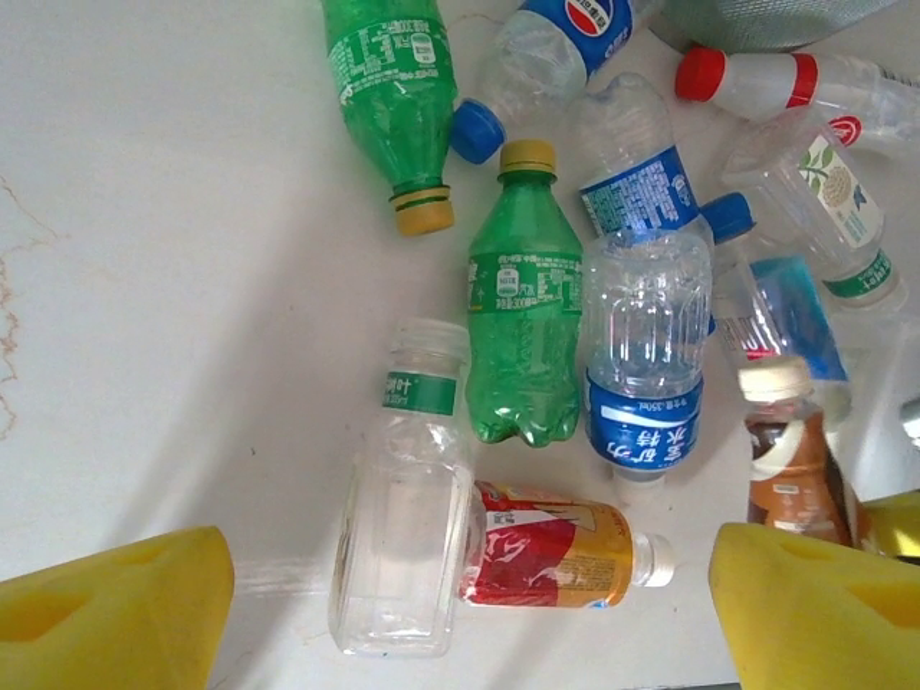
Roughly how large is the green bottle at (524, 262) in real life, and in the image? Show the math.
Real span ≈ 15.6 cm
Edge pixels: (522, 439), (527, 140)
Span in the image = √((527 − 522)² + (439 − 140)²) = 299 px
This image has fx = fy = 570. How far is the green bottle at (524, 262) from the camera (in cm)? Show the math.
Distance = focal length × real span / span in the image = 570 × 15.6 / 299 = 29.7 cm
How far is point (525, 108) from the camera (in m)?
0.30
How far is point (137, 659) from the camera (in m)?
0.07
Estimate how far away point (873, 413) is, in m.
0.42
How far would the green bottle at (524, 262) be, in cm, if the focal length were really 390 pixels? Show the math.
Distance = focal length × real span / span in the image = 390 × 15.6 / 299 = 20.3 cm
